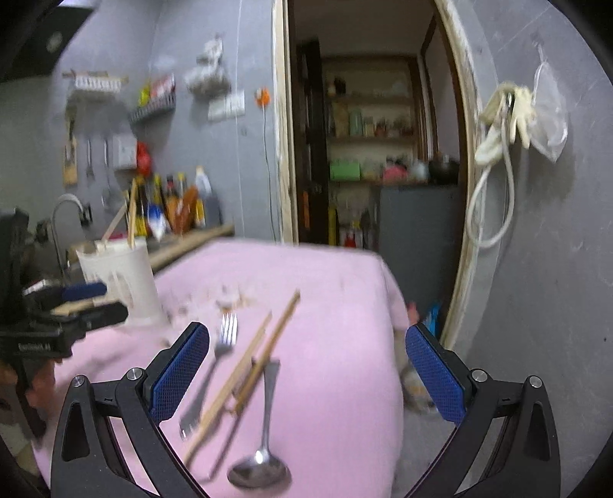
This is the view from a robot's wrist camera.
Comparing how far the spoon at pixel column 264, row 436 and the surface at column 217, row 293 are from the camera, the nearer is the spoon at pixel column 264, row 436.
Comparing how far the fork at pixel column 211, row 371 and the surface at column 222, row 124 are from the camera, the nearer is the fork at pixel column 211, row 371.
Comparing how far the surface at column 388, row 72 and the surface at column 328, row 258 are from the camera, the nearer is the surface at column 328, row 258.
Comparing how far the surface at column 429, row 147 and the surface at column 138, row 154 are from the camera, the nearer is the surface at column 138, row 154.
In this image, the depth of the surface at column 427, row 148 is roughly 63.5 in.
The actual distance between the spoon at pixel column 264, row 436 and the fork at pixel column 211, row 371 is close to 4.1 in.
